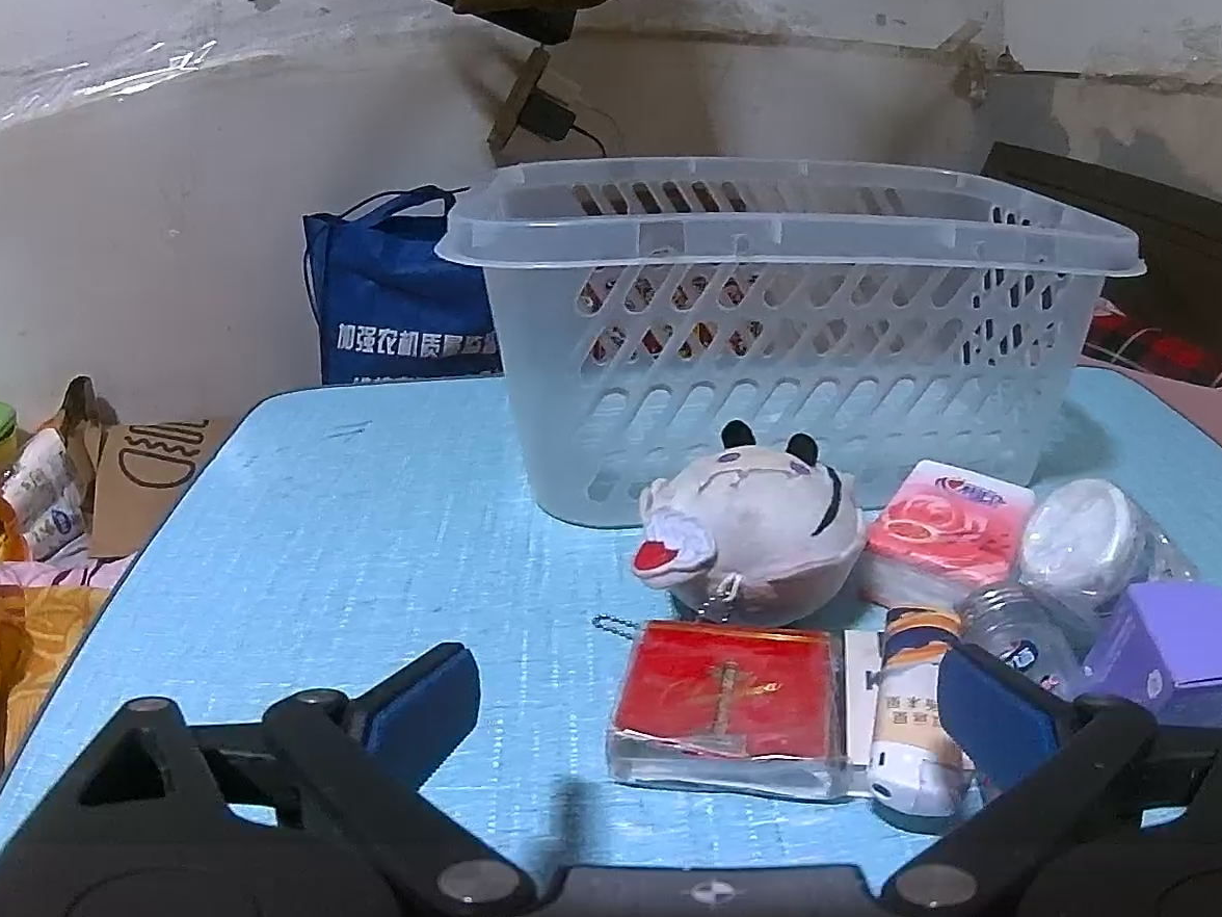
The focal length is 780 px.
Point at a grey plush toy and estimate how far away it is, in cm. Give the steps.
Pixel: (759, 534)
Opposite edges: (638, 501), (862, 549)
Apparent span = sqrt((862 - 638)^2 + (549 - 501)^2) = 229 px
True span: about 7.4 cm
Depth = focal length * true span / apparent span = 780 * 7.4 / 229 = 25.2 cm
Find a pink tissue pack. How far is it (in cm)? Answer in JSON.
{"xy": [946, 534], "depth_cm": 27.1}
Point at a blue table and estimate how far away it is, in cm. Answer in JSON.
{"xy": [343, 550], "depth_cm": 30.0}
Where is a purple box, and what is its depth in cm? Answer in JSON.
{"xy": [1169, 654], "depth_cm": 17.9}
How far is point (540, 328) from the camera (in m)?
0.266
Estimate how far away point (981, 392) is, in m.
0.311
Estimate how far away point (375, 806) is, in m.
0.068
